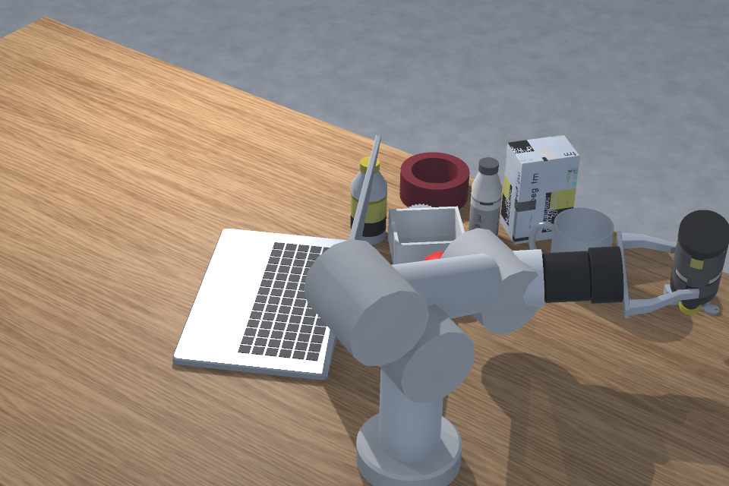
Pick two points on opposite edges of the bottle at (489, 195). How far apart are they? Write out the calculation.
Real size ~ 4.4 cm
Opposite edges: (471, 194), (500, 197)
Size in the image = sqrt((500 - 471)**2 + (197 - 194)**2) = 29 px
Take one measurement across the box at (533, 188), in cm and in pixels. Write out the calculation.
Real size ~ 10.8 cm
Opposite edges: (504, 186), (575, 193)
Size in the image = sqrt((575 - 504)**2 + (193 - 186)**2) = 71 px
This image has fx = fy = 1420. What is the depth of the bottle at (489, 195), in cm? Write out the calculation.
Distance = focal length * real size / size in the image = 1420 * 4.4 / 29 = 215.4 cm
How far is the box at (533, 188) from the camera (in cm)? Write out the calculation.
Distance = focal length * real size / size in the image = 1420 * 10.8 / 71 = 216.0 cm
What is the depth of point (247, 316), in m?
2.022
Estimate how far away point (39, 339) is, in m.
1.990
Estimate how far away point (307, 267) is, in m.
2.118
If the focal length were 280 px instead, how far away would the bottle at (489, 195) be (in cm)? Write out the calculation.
Distance = focal length * real size / size in the image = 280 * 4.4 / 29 = 42.5 cm
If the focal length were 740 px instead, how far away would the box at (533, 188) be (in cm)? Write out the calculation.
Distance = focal length * real size / size in the image = 740 * 10.8 / 71 = 112.6 cm
